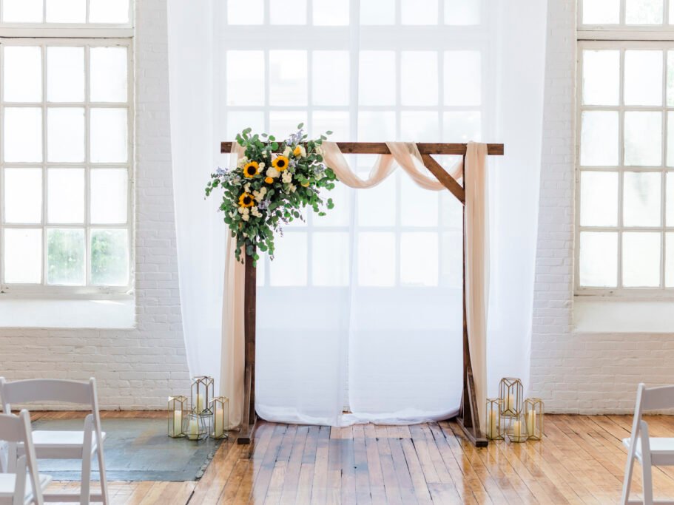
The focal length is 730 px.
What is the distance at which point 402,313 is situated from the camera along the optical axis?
18.4ft

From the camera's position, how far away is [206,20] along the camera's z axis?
5.65 meters

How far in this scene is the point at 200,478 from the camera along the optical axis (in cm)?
418

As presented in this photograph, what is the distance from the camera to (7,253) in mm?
6267

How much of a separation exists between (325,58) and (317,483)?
318cm

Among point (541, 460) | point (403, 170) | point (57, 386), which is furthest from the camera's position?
point (403, 170)

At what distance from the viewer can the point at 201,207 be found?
555cm

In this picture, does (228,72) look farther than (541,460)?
Yes

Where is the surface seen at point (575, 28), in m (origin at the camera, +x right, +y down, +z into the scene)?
(1.91, -1.80, 5.83)

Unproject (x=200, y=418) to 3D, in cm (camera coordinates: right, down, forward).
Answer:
(-94, 114, 501)

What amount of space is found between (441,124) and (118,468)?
11.0 feet

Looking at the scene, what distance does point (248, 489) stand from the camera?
13.1 feet

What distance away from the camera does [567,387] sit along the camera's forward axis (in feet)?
19.2

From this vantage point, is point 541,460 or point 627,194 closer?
point 541,460

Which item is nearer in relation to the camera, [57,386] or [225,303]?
[57,386]

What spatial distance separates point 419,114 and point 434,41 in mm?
595

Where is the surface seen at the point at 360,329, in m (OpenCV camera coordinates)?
(0.18, 0.59, 5.61)

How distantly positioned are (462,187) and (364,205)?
0.83 metres

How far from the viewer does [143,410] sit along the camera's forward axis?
19.3ft

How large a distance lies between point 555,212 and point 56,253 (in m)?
4.20

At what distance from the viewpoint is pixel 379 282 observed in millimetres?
5689

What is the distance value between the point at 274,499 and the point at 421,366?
2064 mm

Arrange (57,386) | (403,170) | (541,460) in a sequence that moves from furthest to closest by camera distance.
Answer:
(403,170), (541,460), (57,386)
